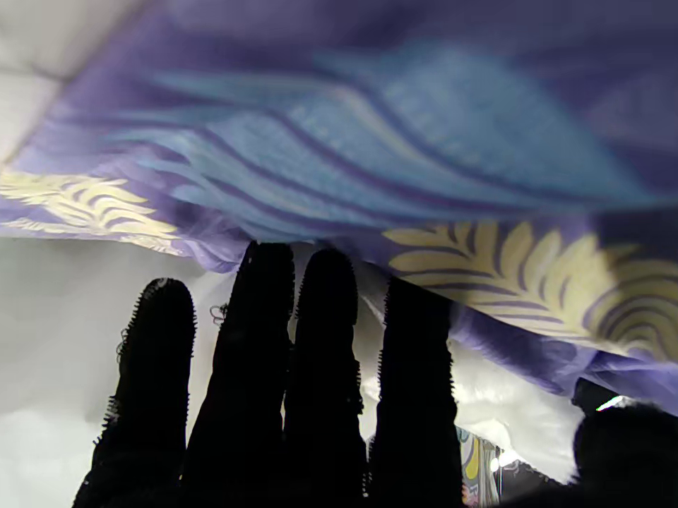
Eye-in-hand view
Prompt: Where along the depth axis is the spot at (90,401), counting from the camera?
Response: The depth of the spot at (90,401) is 55.2 centimeters.

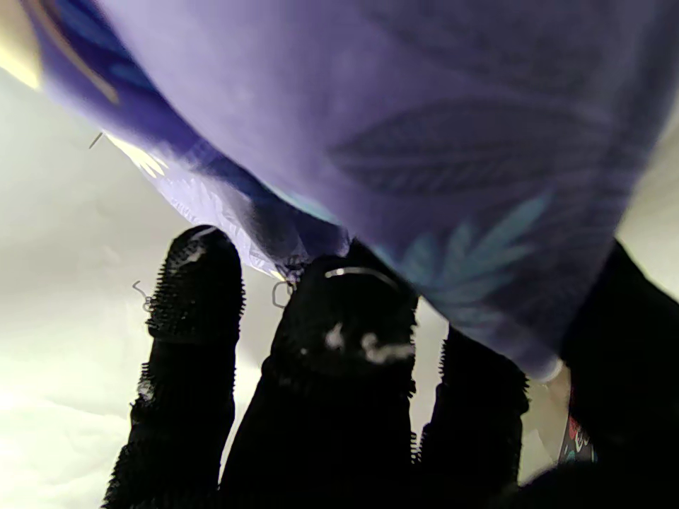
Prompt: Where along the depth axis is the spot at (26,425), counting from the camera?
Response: The depth of the spot at (26,425) is 51.8 centimeters.

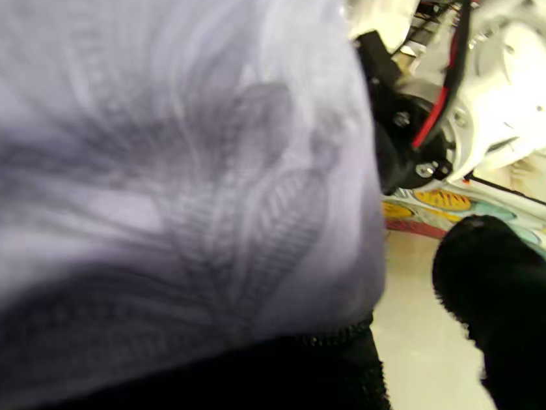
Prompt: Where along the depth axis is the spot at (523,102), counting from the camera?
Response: The depth of the spot at (523,102) is 25.5 centimeters.

